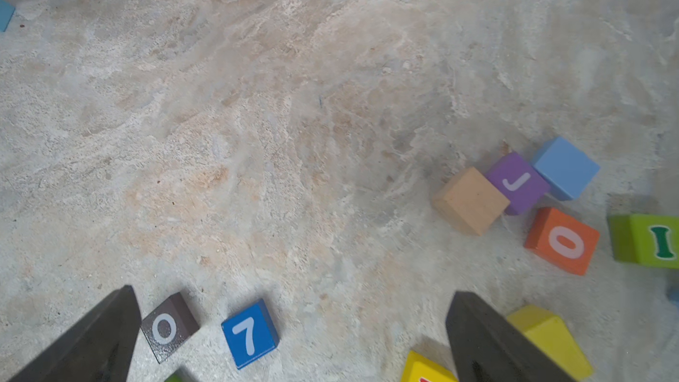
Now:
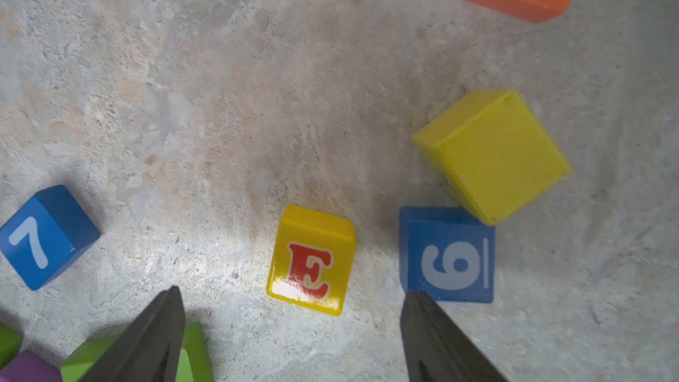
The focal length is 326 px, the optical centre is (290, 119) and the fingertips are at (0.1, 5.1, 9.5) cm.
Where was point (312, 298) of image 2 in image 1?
out of view
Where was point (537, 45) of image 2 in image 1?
[568, 286]
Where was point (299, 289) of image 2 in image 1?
out of view
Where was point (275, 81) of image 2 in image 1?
[410, 267]
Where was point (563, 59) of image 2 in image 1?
[585, 298]
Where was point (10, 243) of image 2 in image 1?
[233, 332]
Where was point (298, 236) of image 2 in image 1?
[425, 374]
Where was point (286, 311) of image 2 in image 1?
out of view
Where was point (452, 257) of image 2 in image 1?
out of view
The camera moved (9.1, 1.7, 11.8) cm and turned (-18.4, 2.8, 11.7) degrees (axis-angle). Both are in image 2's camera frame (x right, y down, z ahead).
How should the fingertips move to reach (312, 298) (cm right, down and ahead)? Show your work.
Same point in image 1: out of view, so can't triangulate
Depth ≈ 12.1 cm
Right of the camera ≈ 0.8 cm
Down from the camera ≈ 6.2 cm
Offset = (right, down, depth) - fingertips = (0.8, 6.2, 12.1) - (0.1, 5.1, 9.5) = (0.7, 1.1, 2.6) cm
Would closing now pinch that exact spot? no
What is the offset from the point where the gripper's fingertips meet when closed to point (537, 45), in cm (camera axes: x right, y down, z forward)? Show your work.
Same point in image 1: (568, 286)
Lens distortion: small, but non-square pixels can throw off triangulation
Depth ≈ 12.3 cm
Right of the camera ≈ 9.4 cm
Down from the camera ≈ -2.6 cm
Offset = (right, down, depth) - fingertips = (9.4, -2.6, 12.3) - (0.1, 5.1, 9.5) = (9.3, -7.7, 2.8) cm
Would closing now pinch that exact spot? no
